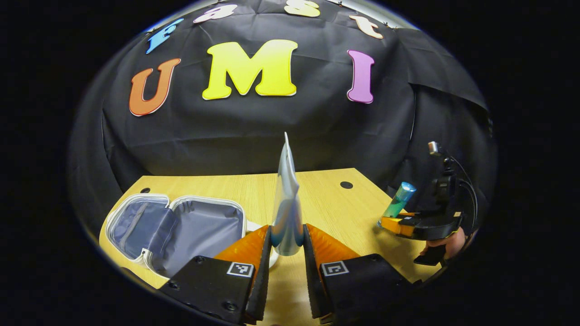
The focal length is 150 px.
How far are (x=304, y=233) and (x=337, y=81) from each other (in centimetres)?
59.9

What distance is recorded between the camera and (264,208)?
40.8 centimetres

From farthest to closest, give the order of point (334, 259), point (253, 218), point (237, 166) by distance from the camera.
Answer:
point (237, 166) > point (253, 218) > point (334, 259)

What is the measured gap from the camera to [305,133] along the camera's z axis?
548mm

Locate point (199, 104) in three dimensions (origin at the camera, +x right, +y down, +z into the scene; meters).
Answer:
(-0.337, -0.254, 0.415)

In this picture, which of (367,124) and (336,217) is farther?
(367,124)

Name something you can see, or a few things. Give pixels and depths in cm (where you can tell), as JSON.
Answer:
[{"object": "bench", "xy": [326, 189], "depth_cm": 50.2}, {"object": "pale squeeze tube", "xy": [286, 203]}, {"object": "open suitcase", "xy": [177, 228], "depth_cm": 24.6}]

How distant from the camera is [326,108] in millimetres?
513

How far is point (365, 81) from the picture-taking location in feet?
1.545

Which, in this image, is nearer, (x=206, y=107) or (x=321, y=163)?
(x=206, y=107)

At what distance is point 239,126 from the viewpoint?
487 mm

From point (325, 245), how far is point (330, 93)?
568 millimetres

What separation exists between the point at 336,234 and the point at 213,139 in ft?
1.791

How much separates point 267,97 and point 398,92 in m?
0.698

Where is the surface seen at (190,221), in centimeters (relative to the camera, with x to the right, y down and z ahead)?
(-27.0, 17.5, 29.4)

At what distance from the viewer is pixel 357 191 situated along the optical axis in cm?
49.1

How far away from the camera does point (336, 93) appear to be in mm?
488

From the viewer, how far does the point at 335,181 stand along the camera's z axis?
551 mm
